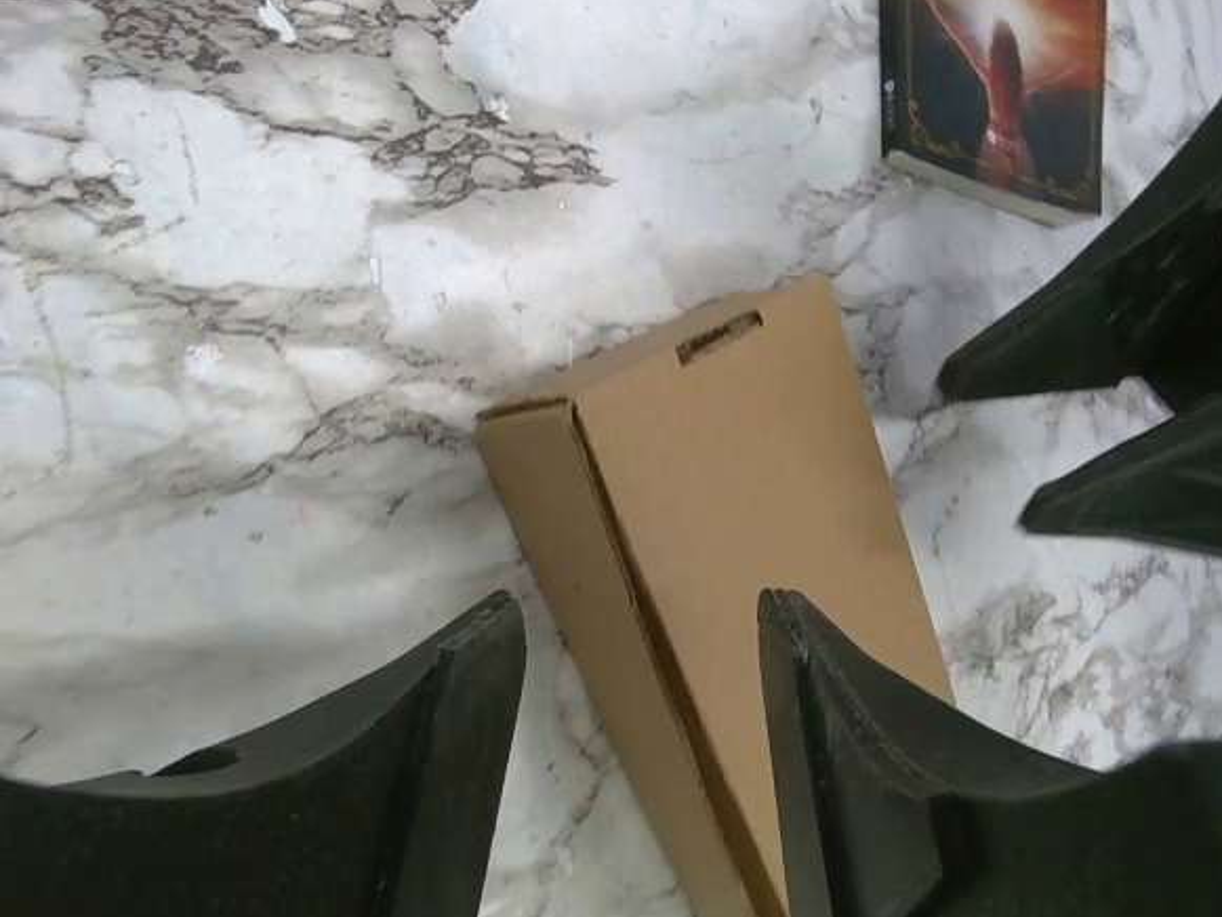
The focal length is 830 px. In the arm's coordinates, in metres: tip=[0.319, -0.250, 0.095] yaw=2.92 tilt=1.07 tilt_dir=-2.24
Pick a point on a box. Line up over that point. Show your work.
Box: pixel (695, 472)
Spot straight below the gripper: (453, 587)
Gap right in the image: about 0.037 m
Gap up in the image: about 0.029 m
Image right, in the arm's axes = (cos(yaw), sin(yaw)) = (cos(2.92), sin(2.92)) = (-0.976, 0.220)
Image up, in the arm's axes = (-sin(yaw), cos(yaw)) = (-0.220, -0.976)
Move = gap right * image right + gap up * image up = 0.037 * (-0.976, 0.220) + 0.029 * (-0.220, -0.976) = (-0.042, -0.020) m
Goal = tip + move = (0.319, -0.250) + (-0.042, -0.020) = (0.277, -0.270) m
Length of the move = sqrt((-0.042)^2 + (-0.020)^2) = 0.047 m
Lined up already (within 0.02 m)? 0.047 >= 0.02, so no
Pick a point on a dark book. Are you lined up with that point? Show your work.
Dark book: pixel (993, 72)
Spot straight below the gripper: (453, 587)
Gap right in the image: about 0.236 m
Gap up in the image: about 0.214 m
Image right, in the arm's axes = (cos(yaw), sin(yaw)) = (cos(2.92), sin(2.92)) = (-0.976, 0.220)
Image up, in the arm's axes = (-sin(yaw), cos(yaw)) = (-0.220, -0.976)
Move = gap right * image right + gap up * image up = 0.236 * (-0.976, 0.220) + 0.214 * (-0.220, -0.976) = (-0.277, -0.157) m
Goal = tip + move = (0.319, -0.250) + (-0.277, -0.157) = (0.042, -0.407) m
Length of the move = sqrt((-0.277)^2 + (-0.157)^2) = 0.318 m
Lined up (within 0.02 m)? 0.318 >= 0.02, so no
